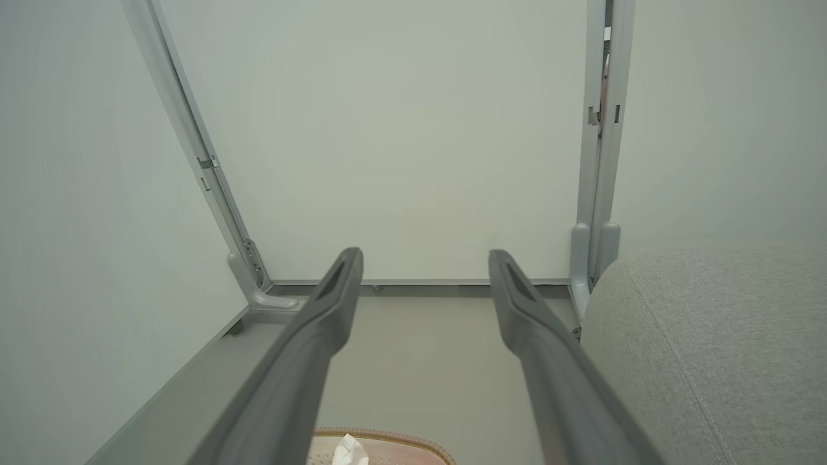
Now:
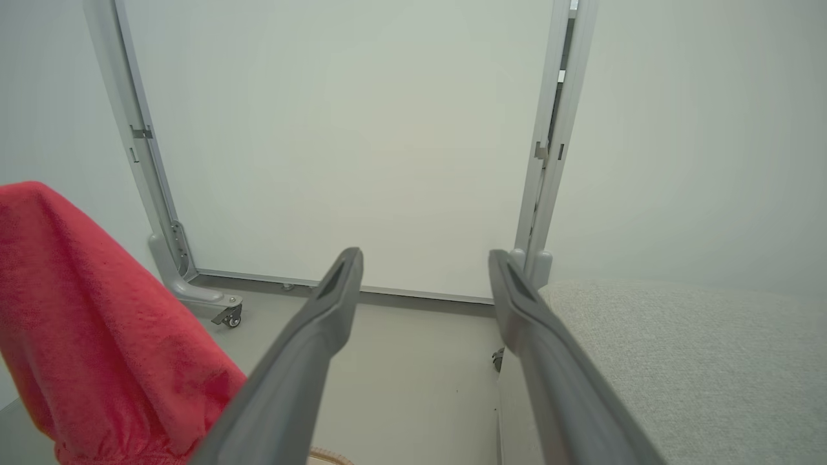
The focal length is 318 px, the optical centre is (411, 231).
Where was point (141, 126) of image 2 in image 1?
[206, 157]
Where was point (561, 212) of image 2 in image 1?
[625, 177]
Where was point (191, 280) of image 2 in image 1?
[268, 291]
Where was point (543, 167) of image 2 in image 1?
[598, 134]
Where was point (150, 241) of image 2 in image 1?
[229, 260]
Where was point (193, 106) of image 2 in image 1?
[249, 132]
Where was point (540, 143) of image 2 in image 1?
[593, 108]
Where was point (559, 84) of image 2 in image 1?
[606, 42]
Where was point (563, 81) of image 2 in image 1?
[609, 39]
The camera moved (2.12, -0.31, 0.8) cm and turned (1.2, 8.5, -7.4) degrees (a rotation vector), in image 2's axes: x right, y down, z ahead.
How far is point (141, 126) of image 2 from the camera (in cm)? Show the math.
In image 1: (206, 157)
Lens distortion: too large to triangulate
Depth by eye: about 78.3 cm
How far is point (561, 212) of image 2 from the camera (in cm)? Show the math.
In image 1: (625, 177)
Lens distortion: small
Without the rotation = (625, 177) rotated by (-1.2, -8.5, 7.4) degrees = (566, 211)
Disparity in x = 566 - 561 = 5 px, too small to triangulate
Depth by eye: about 75.0 cm
